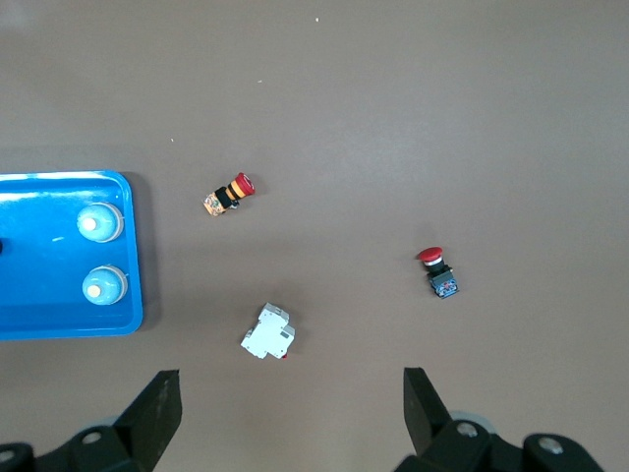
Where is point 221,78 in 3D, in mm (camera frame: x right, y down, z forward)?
(-149, -249, 591)

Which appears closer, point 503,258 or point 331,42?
point 331,42

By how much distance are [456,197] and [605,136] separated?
0.256 meters

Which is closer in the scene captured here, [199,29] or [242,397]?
[199,29]

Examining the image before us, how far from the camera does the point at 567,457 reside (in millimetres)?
91

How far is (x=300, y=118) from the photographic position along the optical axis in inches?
23.61

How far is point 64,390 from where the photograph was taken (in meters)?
0.654

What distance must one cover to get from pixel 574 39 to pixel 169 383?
2.403ft

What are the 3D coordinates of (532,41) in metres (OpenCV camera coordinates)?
(0.335, -0.305, 0.586)

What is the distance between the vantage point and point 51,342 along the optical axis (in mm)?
644

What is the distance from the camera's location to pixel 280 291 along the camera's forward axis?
635 mm

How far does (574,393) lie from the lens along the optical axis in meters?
0.658

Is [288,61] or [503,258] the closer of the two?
[288,61]

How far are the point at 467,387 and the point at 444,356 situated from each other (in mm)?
72

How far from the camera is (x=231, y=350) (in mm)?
647

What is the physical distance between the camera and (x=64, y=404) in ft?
2.157

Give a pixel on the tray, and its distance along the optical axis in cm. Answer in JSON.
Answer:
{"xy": [40, 295], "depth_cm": 63.2}

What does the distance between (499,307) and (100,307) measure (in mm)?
671
